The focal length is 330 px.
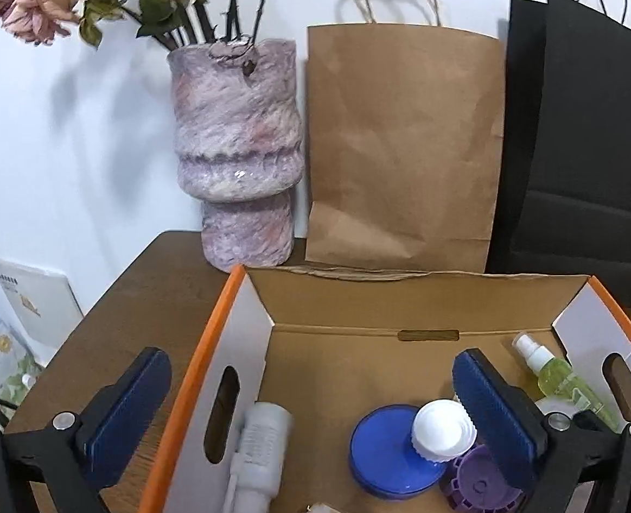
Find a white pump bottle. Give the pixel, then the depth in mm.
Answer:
[254, 456], 167 mm

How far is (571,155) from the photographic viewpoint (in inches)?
9.14

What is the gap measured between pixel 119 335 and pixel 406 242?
0.302 m

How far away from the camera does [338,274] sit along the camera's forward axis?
25.3cm

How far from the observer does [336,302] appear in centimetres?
26.6

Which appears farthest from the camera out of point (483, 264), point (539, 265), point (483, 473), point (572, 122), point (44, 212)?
point (44, 212)

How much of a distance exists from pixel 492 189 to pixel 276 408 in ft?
0.929

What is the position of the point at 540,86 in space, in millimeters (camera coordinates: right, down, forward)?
(196, -146, 213)

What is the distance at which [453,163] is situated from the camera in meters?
0.297

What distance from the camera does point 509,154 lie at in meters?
0.280

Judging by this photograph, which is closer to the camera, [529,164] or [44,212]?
[529,164]

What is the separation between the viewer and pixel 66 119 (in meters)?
0.391

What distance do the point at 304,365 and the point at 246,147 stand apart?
7.22 inches

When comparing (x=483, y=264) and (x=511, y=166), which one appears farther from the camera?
(x=483, y=264)

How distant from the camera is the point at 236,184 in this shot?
0.924 feet

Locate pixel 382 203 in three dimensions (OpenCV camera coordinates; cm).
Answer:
(6.8, -5.4, 33.4)

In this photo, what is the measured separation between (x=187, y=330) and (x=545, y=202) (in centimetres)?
35.4

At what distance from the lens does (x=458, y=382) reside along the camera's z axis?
10.2 centimetres
